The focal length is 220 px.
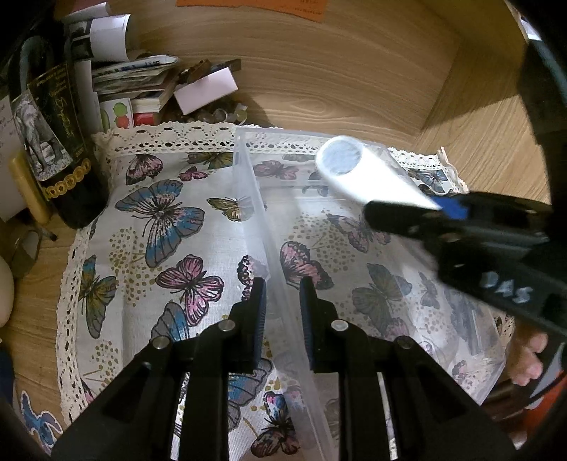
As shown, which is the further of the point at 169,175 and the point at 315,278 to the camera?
the point at 169,175

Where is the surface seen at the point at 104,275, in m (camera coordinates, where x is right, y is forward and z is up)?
(-0.148, 0.130, -0.037)

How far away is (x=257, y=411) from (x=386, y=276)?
0.17 m

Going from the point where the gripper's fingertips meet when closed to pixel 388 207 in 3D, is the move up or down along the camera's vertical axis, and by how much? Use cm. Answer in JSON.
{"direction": "up", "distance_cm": 4.8}

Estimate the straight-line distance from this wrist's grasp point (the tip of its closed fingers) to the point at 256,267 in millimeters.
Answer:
42

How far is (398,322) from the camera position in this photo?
167mm

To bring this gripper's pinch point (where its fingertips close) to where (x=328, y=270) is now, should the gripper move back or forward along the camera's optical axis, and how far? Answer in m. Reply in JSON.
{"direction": "forward", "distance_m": 0.056}

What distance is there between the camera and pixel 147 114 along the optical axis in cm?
17.3

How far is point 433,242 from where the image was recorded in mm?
75

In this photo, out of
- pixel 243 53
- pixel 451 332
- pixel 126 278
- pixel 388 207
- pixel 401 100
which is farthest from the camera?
pixel 401 100

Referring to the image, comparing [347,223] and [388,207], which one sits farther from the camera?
[347,223]

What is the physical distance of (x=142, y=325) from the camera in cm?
11.9

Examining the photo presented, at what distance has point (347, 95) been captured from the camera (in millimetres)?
322

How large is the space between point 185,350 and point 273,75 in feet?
1.13

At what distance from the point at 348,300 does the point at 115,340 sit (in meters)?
0.19

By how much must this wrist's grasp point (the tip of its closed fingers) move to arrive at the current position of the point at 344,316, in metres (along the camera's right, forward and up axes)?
(0.049, 0.032, -0.035)

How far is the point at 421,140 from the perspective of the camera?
40.9 centimetres

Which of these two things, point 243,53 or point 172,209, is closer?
point 172,209

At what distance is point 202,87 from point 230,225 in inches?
6.54

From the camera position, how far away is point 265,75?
26.7 cm

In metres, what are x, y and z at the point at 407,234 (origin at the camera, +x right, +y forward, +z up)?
(0.066, 0.103, -0.002)

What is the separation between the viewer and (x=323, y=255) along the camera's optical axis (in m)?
0.20

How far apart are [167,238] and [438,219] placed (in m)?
0.19

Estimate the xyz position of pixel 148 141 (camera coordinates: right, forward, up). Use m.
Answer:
(-0.149, 0.191, 0.097)

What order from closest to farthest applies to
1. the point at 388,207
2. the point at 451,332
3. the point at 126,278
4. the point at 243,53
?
the point at 388,207 < the point at 126,278 < the point at 451,332 < the point at 243,53

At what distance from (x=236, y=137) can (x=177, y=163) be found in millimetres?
99

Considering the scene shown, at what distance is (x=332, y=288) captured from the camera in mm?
177
